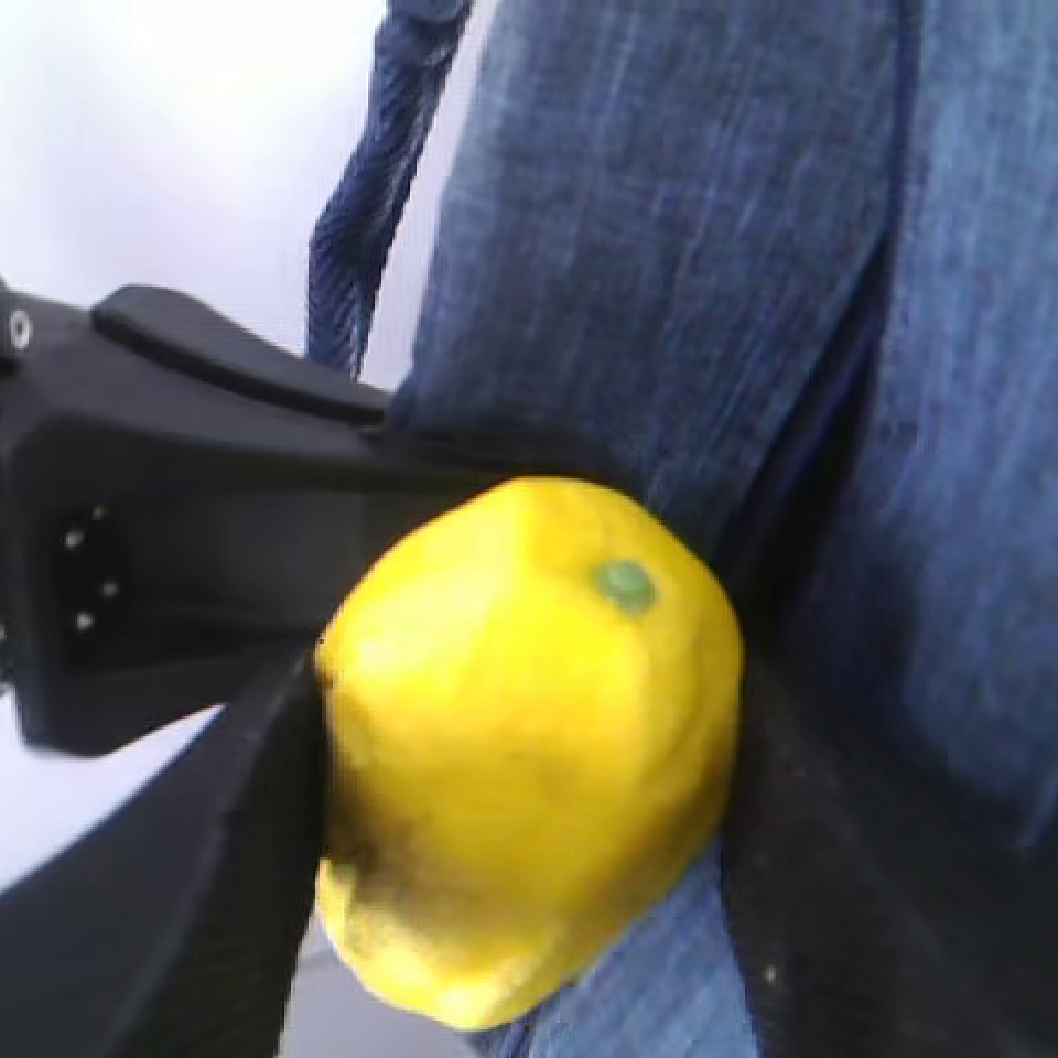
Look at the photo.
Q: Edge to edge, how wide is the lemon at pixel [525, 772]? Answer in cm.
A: 4.0 cm.
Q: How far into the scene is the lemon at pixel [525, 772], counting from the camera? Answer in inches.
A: 4.0 in.
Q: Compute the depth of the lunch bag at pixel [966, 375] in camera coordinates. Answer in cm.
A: 10.2 cm.
